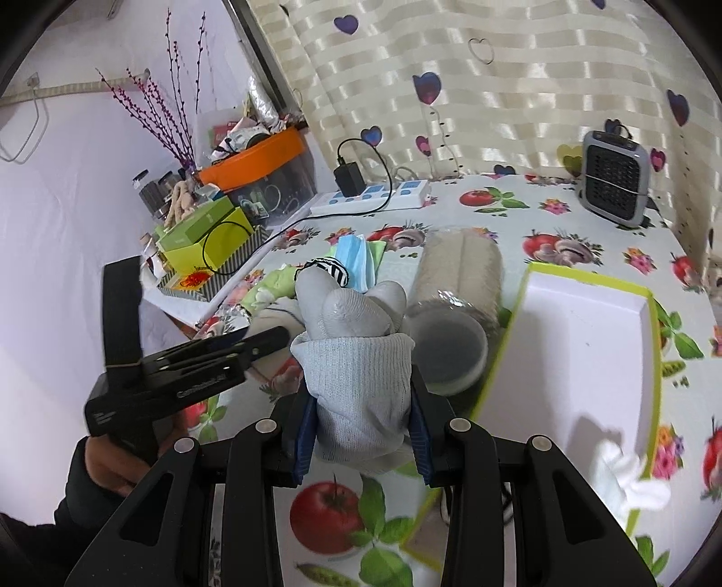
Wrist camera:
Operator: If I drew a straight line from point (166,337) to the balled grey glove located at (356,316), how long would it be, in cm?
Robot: Approx. 125.9 cm.
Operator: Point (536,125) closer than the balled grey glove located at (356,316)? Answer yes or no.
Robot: No.
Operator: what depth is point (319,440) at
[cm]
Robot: Approx. 9.5 cm.
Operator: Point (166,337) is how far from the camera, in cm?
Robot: Approx. 100.8 cm.
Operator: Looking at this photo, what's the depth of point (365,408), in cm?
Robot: Approx. 8.8 cm.
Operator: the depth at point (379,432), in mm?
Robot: Approx. 91 mm.
